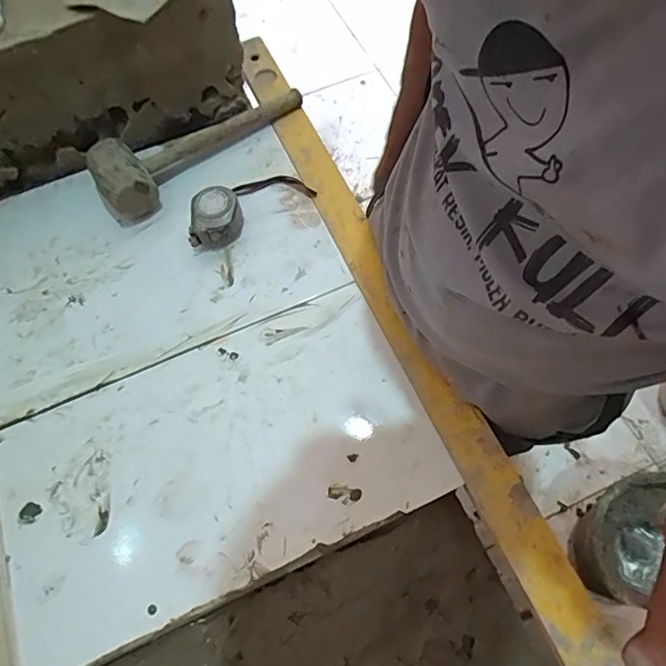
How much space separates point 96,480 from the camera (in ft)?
1.62

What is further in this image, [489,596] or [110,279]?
[110,279]

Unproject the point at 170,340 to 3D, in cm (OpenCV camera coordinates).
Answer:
(-18.4, 0.8, 55.1)

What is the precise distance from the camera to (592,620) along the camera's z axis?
1.399ft

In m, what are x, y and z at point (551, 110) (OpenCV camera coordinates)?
(0.097, -0.099, 0.215)

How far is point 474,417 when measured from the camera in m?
0.50

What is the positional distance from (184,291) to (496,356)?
1.217 feet

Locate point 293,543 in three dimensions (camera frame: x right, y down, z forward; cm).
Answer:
(-3.7, 20.1, 46.3)

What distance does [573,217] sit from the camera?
0.760ft

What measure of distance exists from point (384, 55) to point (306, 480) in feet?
6.29

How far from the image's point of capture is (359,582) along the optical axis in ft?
1.49

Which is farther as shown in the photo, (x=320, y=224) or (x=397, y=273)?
(x=320, y=224)

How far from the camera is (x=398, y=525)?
1.534 feet

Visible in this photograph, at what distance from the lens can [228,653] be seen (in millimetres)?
436

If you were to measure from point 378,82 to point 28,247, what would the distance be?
4.896 feet

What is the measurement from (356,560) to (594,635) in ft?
0.70

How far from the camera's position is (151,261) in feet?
1.95

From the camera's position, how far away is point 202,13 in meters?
0.56

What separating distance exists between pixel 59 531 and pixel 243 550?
184 millimetres

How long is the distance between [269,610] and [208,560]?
7.3 cm

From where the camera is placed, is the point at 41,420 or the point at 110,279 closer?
the point at 41,420

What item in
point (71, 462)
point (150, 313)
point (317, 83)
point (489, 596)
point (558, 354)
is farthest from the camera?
point (317, 83)

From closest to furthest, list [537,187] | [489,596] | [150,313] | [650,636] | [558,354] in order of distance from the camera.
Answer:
[537,187] → [558,354] → [650,636] → [489,596] → [150,313]
